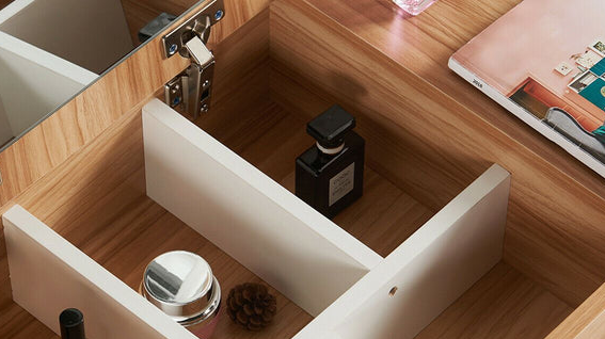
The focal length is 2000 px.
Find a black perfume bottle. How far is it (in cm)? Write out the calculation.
Pixel: (332, 163)
Opposite edges: (325, 215), (337, 106)
Span in the image = √((337 − 325)² + (215 − 106)²) = 110 px
Actual span ≈ 7.9 cm
Depth = focal length × actual span ÷ span in the image = 2000 × 7.9 ÷ 110 = 143.6 cm
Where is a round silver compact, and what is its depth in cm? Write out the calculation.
Pixel: (181, 287)
Opposite edges: (148, 264), (217, 311)
Span in the image = √((217 − 148)² + (311 − 264)²) = 83 px
Actual span ≈ 5.6 cm
Depth = focal length × actual span ÷ span in the image = 2000 × 5.6 ÷ 83 = 134.9 cm
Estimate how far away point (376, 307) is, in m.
1.333
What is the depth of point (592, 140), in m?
1.355
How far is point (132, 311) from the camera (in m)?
1.303
